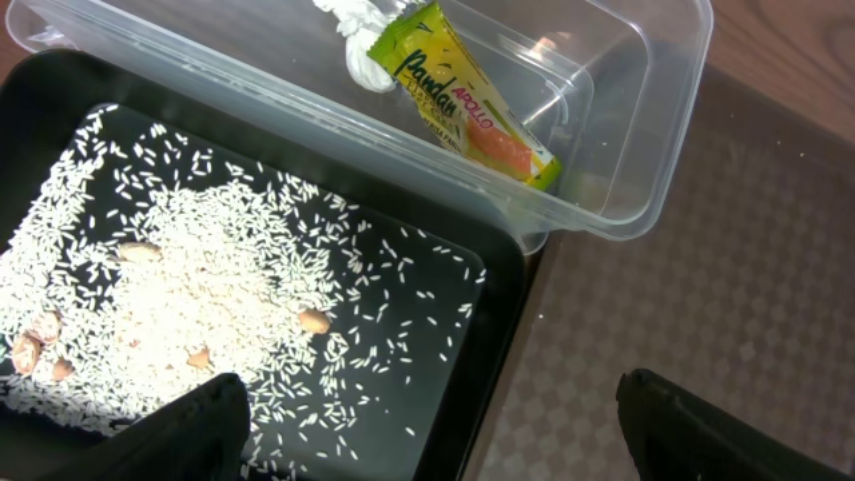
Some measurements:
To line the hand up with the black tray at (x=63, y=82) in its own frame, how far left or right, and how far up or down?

18.5 cm to the left and 4.9 cm up

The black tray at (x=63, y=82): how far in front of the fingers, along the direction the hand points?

15.9 cm

